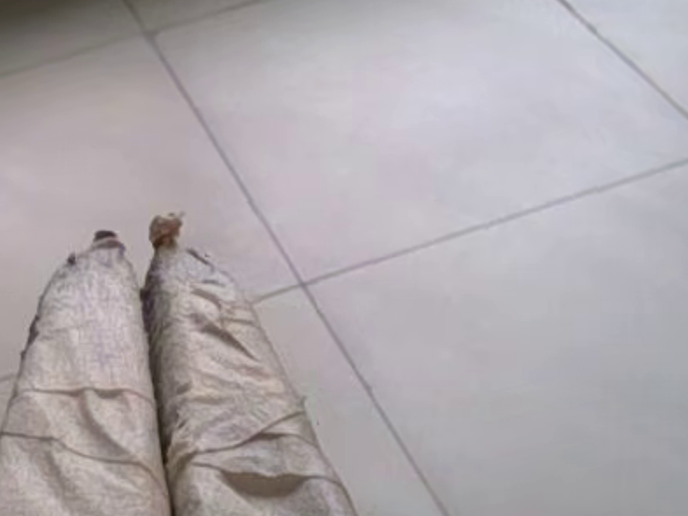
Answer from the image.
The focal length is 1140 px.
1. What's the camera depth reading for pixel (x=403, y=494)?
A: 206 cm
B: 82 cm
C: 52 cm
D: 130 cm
D: 130 cm
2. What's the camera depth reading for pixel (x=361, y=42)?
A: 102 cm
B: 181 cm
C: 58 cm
B: 181 cm
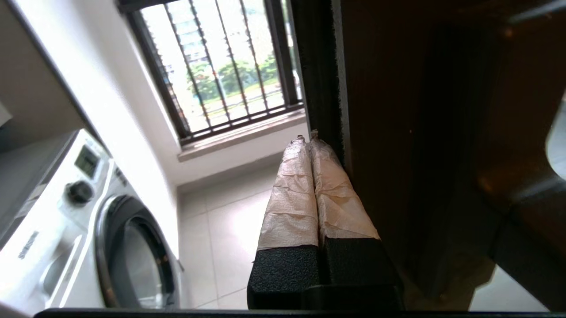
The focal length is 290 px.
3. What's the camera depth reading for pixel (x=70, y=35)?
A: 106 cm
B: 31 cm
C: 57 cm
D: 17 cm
A: 106 cm
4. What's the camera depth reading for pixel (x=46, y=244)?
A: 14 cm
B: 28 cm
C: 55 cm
C: 55 cm
